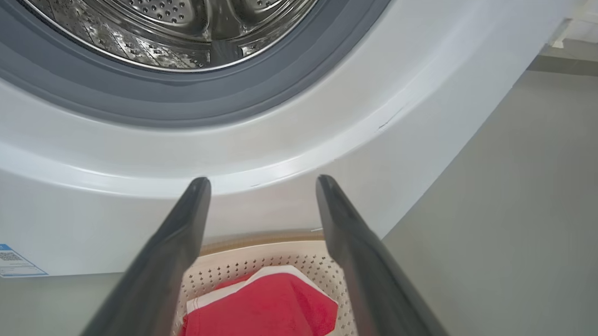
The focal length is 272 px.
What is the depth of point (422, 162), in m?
0.298
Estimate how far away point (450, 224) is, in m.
0.542
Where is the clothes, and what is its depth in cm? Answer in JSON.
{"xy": [263, 307], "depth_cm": 30.6}
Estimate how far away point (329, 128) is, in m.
0.266
